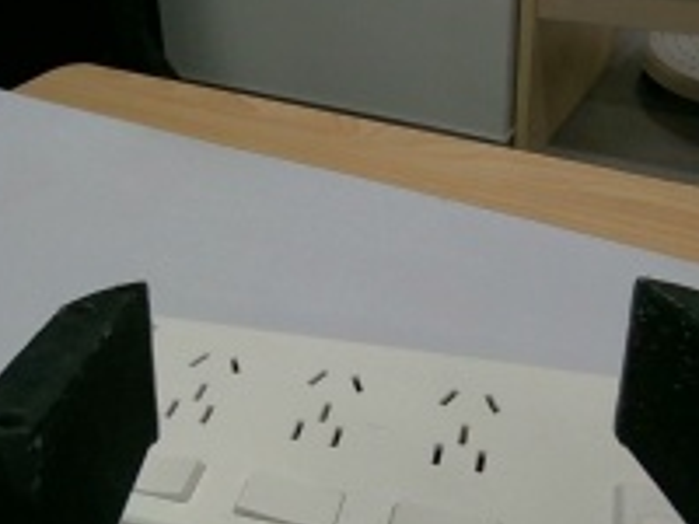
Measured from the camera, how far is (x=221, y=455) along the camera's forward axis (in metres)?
0.229

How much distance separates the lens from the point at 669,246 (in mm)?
370

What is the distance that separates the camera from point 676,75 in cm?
167.3

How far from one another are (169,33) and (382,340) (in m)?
1.614

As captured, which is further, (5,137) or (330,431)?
(5,137)

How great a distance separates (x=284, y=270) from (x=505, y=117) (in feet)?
4.098

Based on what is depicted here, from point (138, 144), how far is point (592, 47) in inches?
60.20

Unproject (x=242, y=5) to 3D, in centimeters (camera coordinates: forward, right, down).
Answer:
(163.2, -22.9, -54.9)

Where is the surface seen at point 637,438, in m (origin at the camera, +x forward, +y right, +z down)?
(0.113, 0.043, 0.026)

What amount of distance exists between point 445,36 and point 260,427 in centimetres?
134.9

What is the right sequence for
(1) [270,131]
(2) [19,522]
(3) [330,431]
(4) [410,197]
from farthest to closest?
(1) [270,131]
(4) [410,197]
(3) [330,431]
(2) [19,522]

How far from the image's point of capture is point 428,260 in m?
0.344

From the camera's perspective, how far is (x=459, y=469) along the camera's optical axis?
0.718 ft

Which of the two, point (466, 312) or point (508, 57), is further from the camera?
point (508, 57)

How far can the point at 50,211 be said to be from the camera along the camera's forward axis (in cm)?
40.4

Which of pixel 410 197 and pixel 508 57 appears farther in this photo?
pixel 508 57

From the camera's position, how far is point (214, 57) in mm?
1733

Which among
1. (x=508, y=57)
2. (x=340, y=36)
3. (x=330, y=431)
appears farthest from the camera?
(x=340, y=36)

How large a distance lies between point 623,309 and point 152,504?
0.196 m

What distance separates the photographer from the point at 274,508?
21.1 cm

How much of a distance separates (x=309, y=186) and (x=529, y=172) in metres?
0.128

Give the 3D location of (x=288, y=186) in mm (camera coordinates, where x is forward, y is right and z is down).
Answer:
(405, -33, -40)

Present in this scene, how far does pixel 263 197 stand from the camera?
15.66 inches
